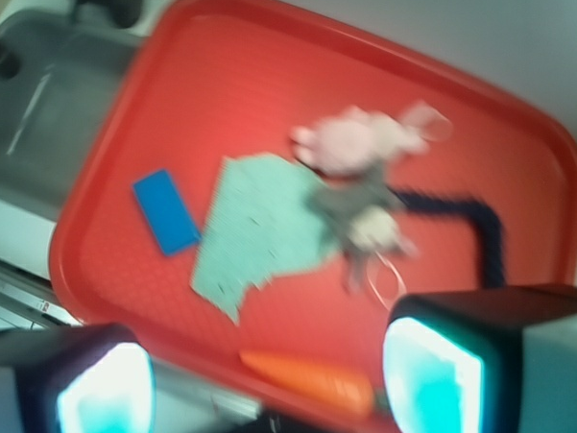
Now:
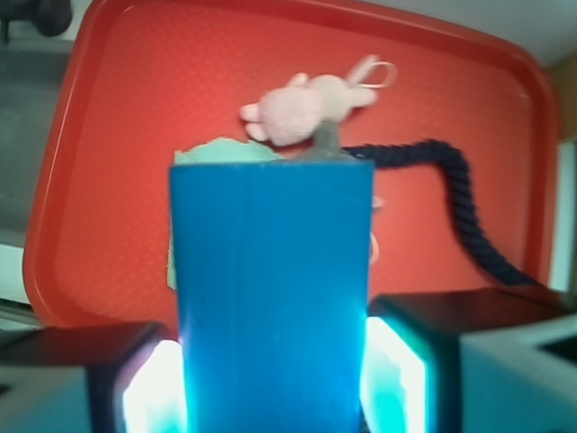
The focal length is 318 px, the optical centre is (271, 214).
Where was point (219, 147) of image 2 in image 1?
[267, 162]
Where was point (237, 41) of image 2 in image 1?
[300, 67]
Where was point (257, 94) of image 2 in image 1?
[310, 120]
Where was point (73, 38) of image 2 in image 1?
[142, 34]
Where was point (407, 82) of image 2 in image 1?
[452, 135]
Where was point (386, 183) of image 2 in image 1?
[421, 230]
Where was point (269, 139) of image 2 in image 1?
[318, 165]
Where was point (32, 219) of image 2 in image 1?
[70, 197]
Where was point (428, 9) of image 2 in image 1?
[482, 71]
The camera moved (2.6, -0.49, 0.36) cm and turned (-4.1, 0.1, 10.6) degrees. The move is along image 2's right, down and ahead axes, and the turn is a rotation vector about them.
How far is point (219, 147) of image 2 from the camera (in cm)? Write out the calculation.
Match in image 1: (267, 162)
Lens distortion: small
With the camera's turn undone = (267, 162) rotated by (4.1, -0.1, -10.6) degrees = (255, 140)
Shift in x = 255 - 219 = 36 px
Pixels from centre = 255 - 271 = -16 px
Depth = (focal length * move right - pixels from centre * move ahead) / shift = (318 * 2.6 - (-16) * 0.36) / 36 = (826.8 - (-5.76)) / 36 = 832.56 / 36 = 23.1 cm
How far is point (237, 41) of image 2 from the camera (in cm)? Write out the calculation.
Match in image 1: (300, 67)
Lens distortion: small
With the camera's turn undone = (300, 67) rotated by (4.1, -0.1, -10.6) degrees = (270, 36)
Shift in x = 270 - 237 = 33 px
Pixels from centre = 270 - 271 = -1 px
Depth = (focal length * move right - pixels from centre * move ahead) / shift = (318 * 2.6 - (-1) * 0.36) / 33 = (826.8 - (-0.36)) / 33 = 827.16 / 33 = 25.1 cm
